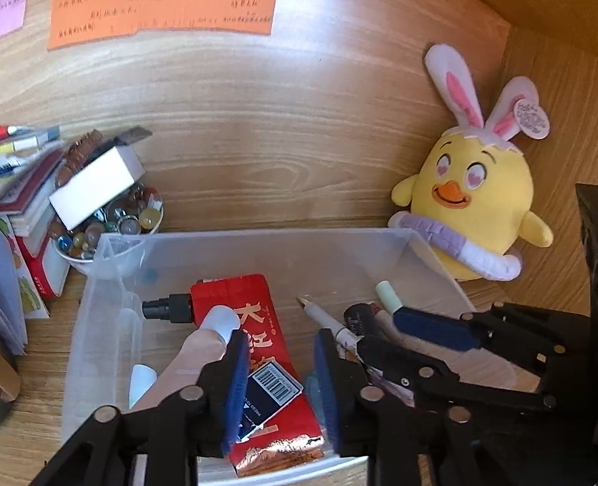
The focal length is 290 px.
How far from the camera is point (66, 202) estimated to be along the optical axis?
171mm

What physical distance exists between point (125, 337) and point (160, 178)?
0.538 ft

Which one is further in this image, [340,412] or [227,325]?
[227,325]

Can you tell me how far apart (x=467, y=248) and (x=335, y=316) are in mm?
142

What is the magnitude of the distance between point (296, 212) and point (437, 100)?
234mm

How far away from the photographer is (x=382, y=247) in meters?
0.249

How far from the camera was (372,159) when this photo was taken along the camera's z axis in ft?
1.114

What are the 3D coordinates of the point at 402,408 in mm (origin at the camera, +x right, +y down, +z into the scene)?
(30, 45, 68)

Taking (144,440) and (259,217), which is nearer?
(144,440)

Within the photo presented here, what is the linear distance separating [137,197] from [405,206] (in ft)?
1.074

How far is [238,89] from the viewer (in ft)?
0.793

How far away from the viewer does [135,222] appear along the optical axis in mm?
212

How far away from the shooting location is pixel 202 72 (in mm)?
220

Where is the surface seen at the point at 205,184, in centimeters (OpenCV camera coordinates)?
(-9.7, -6.2, 29.0)

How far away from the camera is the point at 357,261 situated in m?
0.251

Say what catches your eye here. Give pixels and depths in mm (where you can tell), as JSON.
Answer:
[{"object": "pale tube", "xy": [198, 352], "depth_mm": 135}, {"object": "red packet", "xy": [257, 359]}]

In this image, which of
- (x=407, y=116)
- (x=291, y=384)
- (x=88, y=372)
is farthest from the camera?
(x=407, y=116)

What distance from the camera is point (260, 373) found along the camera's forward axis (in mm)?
154
